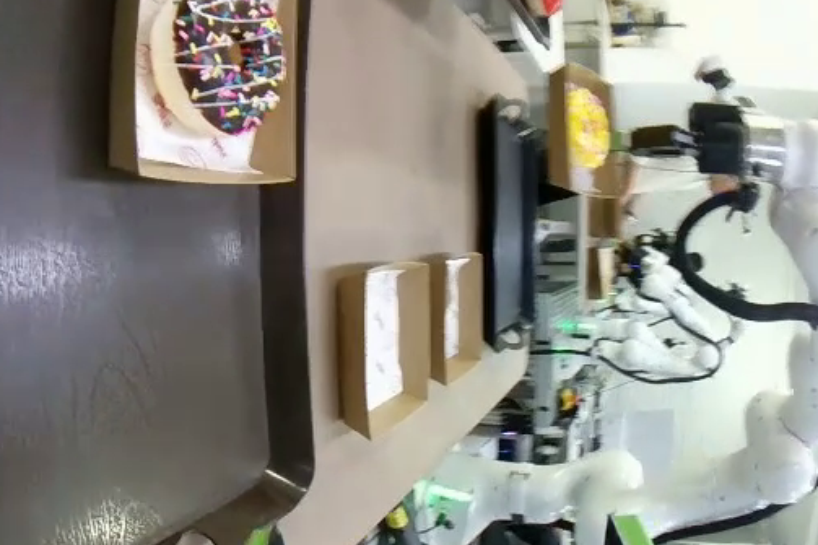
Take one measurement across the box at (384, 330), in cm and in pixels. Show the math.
Physical size: about 15.5 cm
Opposite edges: (383, 266), (386, 432)
Size in pixels = sqrt((386 - 383)^2 + (432 - 266)^2) = 166 px
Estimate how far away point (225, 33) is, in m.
0.261
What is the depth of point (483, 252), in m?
0.884
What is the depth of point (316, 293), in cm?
46.1
